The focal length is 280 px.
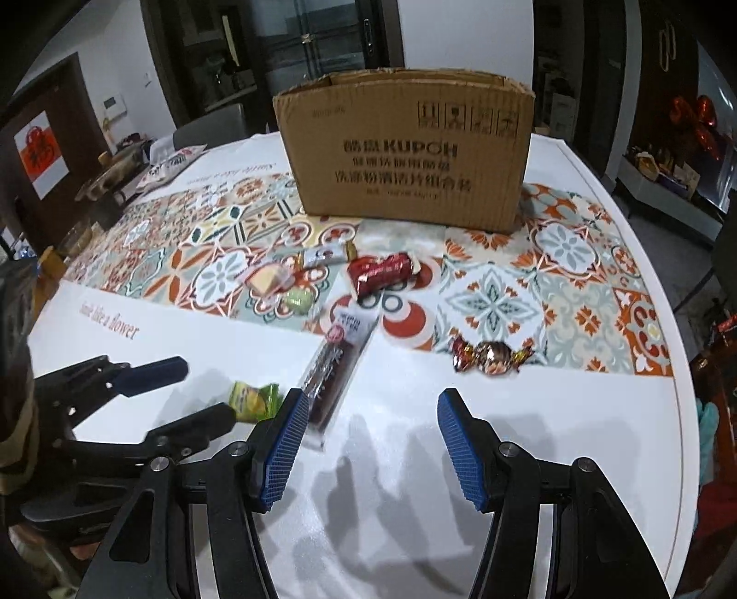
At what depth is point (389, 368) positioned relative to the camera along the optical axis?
0.194 meters

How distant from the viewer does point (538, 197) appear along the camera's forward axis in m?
0.301

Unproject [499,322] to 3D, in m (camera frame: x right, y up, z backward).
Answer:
(0.097, -0.004, -0.204)

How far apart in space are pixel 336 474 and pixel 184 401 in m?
0.144

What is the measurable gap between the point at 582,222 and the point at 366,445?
345 mm

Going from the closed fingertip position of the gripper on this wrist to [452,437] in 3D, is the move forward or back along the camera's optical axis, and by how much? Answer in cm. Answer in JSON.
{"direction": "back", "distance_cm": 3.9}

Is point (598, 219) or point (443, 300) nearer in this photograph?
point (443, 300)

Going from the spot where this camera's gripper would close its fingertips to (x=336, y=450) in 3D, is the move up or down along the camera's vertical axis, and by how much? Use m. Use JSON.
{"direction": "down", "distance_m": 0.048}

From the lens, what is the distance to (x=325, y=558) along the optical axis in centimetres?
12.4

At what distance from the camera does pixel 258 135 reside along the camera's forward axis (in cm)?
63.8

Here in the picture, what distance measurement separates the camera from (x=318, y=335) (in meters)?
0.217

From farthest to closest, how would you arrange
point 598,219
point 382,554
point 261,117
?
point 261,117 > point 598,219 > point 382,554

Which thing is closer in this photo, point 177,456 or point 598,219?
point 177,456

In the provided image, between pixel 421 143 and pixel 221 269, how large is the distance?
24.2 cm

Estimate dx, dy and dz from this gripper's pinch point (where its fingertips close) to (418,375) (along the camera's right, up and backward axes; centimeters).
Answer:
(3.0, -0.3, -5.9)

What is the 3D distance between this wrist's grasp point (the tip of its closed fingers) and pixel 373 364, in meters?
0.067

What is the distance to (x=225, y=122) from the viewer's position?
0.692m

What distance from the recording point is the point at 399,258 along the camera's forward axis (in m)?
0.228

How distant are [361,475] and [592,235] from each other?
34.3 centimetres

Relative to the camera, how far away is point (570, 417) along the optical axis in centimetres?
15.2

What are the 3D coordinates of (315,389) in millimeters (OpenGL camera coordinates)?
(-36, -45, -173)

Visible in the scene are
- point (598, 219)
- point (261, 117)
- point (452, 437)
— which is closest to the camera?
point (452, 437)

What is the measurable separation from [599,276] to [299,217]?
341 mm

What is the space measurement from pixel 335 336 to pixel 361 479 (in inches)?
3.79

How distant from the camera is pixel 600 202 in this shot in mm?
292

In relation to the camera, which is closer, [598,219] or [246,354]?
[246,354]

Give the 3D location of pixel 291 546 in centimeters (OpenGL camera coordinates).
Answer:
(-5.0, -14.2, -12.9)
